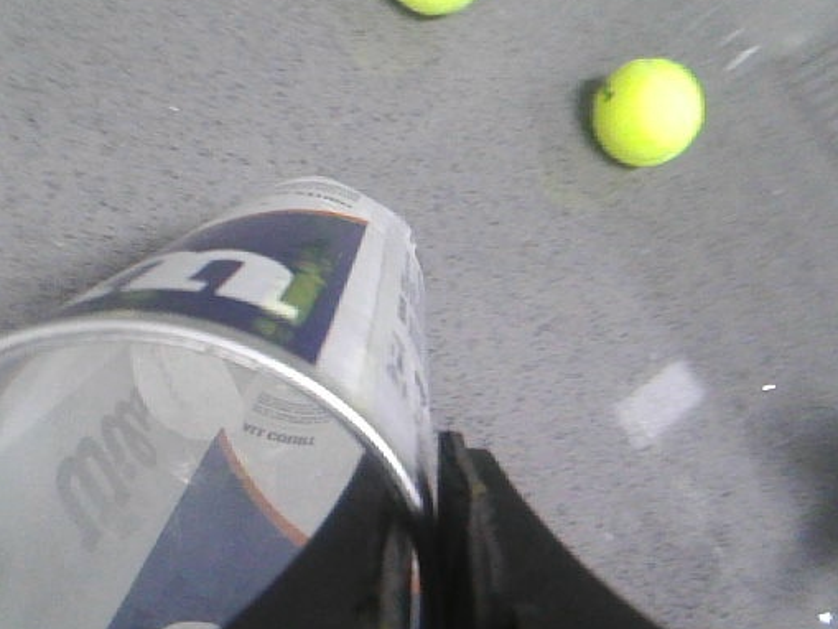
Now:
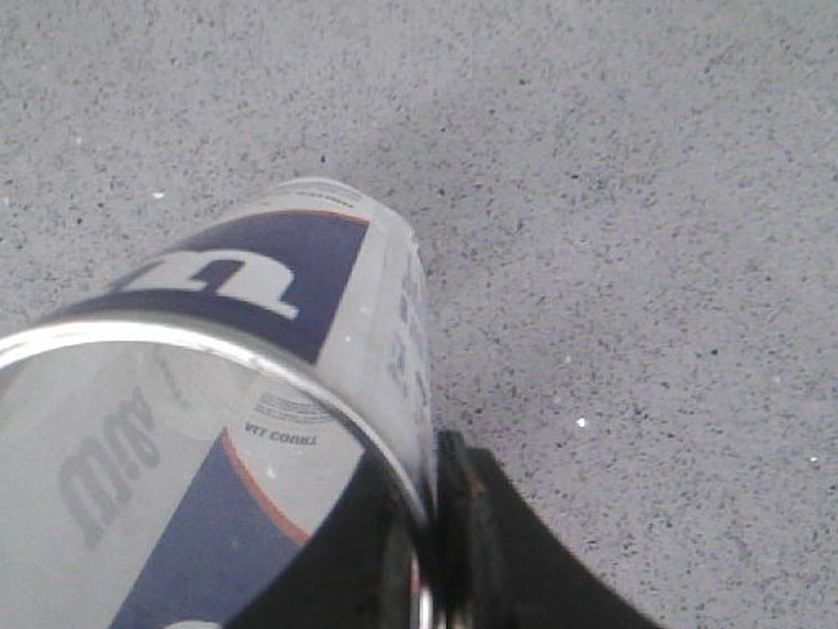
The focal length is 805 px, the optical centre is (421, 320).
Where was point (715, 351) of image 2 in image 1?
hidden
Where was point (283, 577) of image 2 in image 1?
on the gripper
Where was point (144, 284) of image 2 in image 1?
on the gripper
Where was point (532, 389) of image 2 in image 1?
hidden
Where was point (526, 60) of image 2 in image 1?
hidden
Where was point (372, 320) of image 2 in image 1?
moved
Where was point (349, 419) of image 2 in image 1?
moved
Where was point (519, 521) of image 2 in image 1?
on the gripper
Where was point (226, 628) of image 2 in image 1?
on the gripper
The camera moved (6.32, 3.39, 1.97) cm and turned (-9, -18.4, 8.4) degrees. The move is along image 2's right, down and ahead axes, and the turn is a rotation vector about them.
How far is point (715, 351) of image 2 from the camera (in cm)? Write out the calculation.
Match in image 1: hidden, so can't triangulate
Estimated depth ~ 34.6 cm
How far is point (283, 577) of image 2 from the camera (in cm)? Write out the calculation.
Match in image 1: it moves with the camera, so can't triangulate
Estimated depth ~ 8.3 cm
